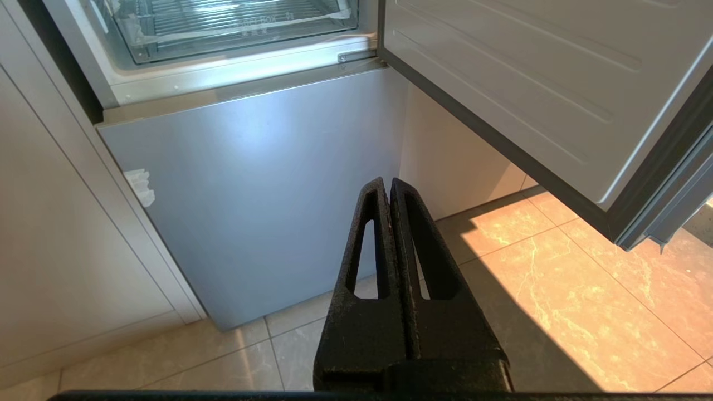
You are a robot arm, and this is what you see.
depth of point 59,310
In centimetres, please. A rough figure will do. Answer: 93 cm
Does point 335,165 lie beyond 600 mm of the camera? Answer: Yes
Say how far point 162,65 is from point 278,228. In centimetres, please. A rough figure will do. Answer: 46 cm
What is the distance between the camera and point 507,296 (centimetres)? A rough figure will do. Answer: 128 cm
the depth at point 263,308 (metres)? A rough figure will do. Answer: 1.16 m
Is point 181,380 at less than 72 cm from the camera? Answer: No
